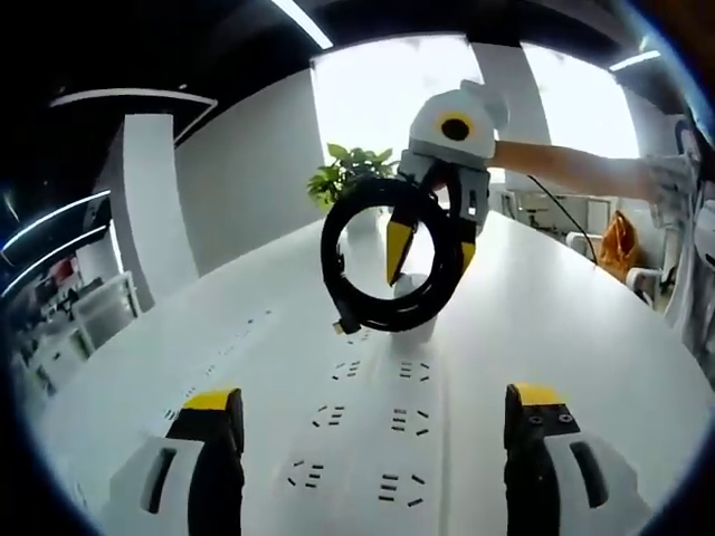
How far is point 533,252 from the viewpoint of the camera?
0.413 meters

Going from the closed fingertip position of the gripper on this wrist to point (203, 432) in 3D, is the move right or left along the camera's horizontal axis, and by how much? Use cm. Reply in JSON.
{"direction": "left", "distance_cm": 5.4}

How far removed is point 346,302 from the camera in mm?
151

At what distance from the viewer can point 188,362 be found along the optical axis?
24.2 centimetres

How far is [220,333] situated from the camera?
0.312 meters

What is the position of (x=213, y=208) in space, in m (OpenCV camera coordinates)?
(-1.862, -0.890, 2.321)

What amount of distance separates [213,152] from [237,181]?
1.881ft

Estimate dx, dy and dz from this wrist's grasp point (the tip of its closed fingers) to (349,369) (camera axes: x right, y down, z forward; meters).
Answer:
(-0.013, 0.021, 0.061)

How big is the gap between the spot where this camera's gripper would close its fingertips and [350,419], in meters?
0.037

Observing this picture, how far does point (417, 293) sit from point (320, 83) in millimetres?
2712

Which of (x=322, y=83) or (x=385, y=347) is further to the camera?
(x=322, y=83)

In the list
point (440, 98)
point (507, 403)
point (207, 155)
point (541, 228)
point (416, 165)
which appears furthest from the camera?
point (207, 155)

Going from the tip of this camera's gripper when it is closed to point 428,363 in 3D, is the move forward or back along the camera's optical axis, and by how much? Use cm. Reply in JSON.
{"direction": "forward", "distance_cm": 4.5}

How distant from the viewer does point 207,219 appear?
2382 mm

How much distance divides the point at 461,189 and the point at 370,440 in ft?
0.677

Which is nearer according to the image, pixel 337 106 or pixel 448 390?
pixel 448 390

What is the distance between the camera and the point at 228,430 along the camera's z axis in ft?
0.203

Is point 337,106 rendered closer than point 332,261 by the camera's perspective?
No

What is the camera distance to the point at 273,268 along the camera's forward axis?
628 mm

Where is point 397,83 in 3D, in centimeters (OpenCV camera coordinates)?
(28.4, -195.0, 170.3)

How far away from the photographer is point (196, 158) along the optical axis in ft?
6.861

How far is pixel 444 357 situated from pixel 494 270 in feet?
0.772

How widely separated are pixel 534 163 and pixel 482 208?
17.8cm

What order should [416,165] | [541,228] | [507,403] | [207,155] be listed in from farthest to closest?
1. [207,155]
2. [541,228]
3. [416,165]
4. [507,403]

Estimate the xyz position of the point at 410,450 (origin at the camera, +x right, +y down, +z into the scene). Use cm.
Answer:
(2.3, 9.0, 10.2)

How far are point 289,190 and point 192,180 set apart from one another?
4.878 ft

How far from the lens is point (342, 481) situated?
0.088m
